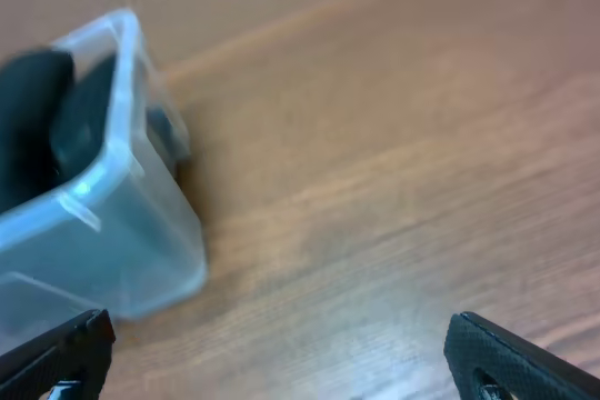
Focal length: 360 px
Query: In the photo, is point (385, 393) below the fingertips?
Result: Yes.
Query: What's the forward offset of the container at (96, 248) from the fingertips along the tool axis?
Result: Still 11.5 centimeters.
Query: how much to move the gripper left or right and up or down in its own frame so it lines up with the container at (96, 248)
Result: Go 11.3 centimeters left and 4.8 centimeters down.
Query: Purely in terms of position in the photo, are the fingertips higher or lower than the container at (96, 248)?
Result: The fingertips are lower in the photo.
